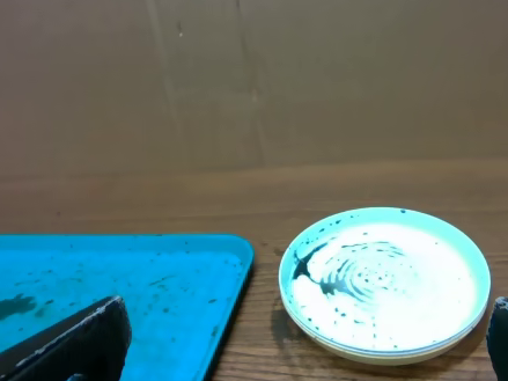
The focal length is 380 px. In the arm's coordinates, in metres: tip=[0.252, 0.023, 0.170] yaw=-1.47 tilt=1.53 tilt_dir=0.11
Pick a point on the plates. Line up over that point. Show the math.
Plates: pixel (385, 285)
Spot straight below the gripper: below the image
Offset right in the image ≈ 0.052 m
Offset up in the image ≈ 0.191 m
Image right, in the arm's axes = (cos(yaw), sin(yaw)) = (cos(-1.47), sin(-1.47)) = (0.101, -0.995)
Image up, in the arm's axes = (-sin(yaw), cos(yaw)) = (0.995, 0.101)
Move = offset right × image right + offset up × image up = 0.052 × (0.101, -0.995) + 0.191 × (0.995, 0.101) = (0.195, -0.032) m
Target = tip + move = (0.252, 0.023) + (0.195, -0.032) = (0.447, -0.009) m
Length of the move = √(0.195² + (-0.032)²) = 0.198 m
Lined up to begin with (within 0.02 m)? 0.198 ≥ 0.02, so no
